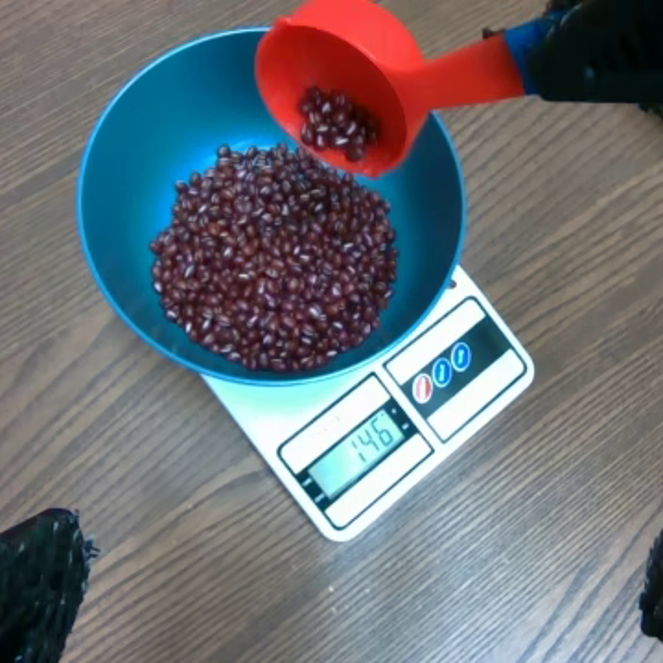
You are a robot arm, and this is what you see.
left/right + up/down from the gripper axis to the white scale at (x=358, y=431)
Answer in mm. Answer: 10 mm to the left / 117 mm down
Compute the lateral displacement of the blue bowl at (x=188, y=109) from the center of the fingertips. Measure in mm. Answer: 94 mm to the left
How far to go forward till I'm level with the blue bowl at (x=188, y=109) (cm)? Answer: 24.2 cm
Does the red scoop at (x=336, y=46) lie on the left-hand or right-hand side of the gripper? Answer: Left
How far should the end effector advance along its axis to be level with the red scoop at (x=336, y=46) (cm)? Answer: 14.6 cm
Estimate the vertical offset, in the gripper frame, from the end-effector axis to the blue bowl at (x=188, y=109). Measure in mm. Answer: 42 mm up
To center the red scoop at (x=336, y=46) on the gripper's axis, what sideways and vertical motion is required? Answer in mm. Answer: 13 mm to the left / 71 mm up
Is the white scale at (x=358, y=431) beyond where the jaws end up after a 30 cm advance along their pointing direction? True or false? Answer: False
